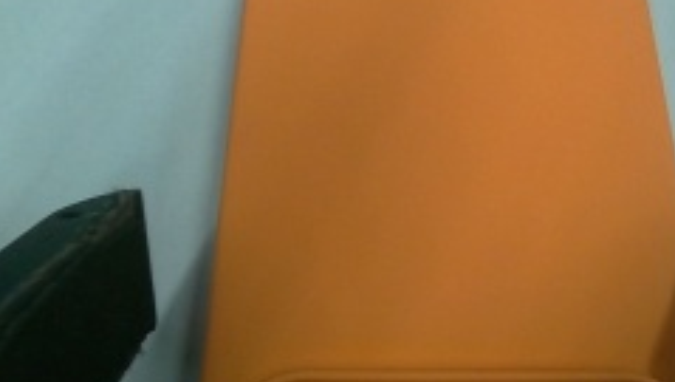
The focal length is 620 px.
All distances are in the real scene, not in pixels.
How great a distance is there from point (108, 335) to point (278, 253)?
2.7 cm

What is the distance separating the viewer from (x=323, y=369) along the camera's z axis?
8.8 cm

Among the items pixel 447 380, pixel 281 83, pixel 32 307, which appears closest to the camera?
pixel 32 307

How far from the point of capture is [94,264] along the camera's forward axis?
0.075m

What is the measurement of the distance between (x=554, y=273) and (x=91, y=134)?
8.5 centimetres

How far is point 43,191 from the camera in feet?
0.373

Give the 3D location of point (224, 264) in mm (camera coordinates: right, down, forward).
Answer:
(-17, 11, 95)

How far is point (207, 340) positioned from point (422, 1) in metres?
0.068

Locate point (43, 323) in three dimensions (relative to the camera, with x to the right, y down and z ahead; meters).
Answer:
(-0.030, 0.014, 0.066)

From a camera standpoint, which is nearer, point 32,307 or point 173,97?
point 32,307

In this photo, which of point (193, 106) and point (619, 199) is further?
point (193, 106)

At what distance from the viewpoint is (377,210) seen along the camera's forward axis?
0.316ft

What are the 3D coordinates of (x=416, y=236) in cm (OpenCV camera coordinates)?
(1.2, 0.7, 9.5)

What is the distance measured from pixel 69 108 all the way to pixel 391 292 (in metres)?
0.071

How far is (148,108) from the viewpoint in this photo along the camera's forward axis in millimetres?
118

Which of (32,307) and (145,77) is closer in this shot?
(32,307)

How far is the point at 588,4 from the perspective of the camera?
10.8 cm

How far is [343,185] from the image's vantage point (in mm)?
98

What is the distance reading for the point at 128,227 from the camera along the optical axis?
82 millimetres

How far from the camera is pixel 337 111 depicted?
0.338 feet

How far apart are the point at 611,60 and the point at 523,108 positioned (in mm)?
19

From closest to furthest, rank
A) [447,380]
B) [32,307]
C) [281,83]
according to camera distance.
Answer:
[32,307] → [447,380] → [281,83]

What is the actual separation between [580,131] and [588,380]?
0.040 metres
